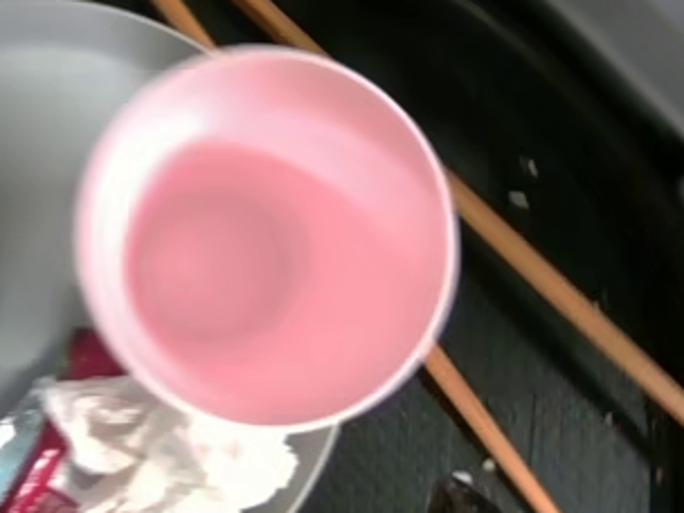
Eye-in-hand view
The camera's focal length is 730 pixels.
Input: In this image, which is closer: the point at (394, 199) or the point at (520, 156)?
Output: the point at (394, 199)
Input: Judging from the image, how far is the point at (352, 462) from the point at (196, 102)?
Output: 132 millimetres
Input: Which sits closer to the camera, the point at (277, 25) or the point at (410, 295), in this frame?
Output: the point at (410, 295)
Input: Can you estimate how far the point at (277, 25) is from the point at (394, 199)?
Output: 103 millimetres
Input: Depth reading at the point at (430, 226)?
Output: 162 millimetres
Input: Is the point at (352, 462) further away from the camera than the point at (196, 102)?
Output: yes
